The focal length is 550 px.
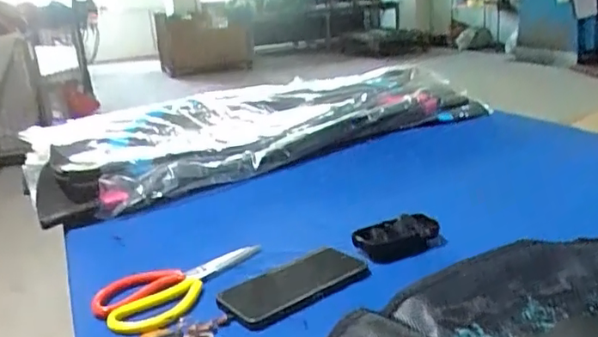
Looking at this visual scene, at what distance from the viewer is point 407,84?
4.823ft

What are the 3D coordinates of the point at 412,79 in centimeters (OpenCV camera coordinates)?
(30.5, -23.9, 148.7)

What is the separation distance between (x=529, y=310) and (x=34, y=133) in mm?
1121

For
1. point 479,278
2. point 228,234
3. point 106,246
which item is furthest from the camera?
point 228,234

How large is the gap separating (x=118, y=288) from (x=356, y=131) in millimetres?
686

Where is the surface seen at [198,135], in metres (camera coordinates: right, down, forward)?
(-0.220, -0.073, 1.220)

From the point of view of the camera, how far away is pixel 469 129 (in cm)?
129.6

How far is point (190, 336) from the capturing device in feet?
1.750

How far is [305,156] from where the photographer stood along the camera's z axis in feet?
3.697

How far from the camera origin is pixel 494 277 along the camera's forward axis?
0.578 meters

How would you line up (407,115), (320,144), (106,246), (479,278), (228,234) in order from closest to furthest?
(479,278), (106,246), (228,234), (320,144), (407,115)

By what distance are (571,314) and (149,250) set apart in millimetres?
669

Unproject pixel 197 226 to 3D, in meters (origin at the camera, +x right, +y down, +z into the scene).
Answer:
(-0.175, 0.100, 0.954)

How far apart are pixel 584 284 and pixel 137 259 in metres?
0.693

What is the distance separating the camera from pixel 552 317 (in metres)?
0.523

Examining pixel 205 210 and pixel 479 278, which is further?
pixel 205 210

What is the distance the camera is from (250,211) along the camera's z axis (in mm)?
990

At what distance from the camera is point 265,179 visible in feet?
3.275

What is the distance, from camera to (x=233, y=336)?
0.538m

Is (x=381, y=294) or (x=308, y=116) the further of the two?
(x=308, y=116)

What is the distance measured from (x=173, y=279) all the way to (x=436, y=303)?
0.298 metres

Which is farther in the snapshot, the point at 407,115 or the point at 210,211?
the point at 407,115

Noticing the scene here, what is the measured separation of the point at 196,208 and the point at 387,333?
20.31 inches
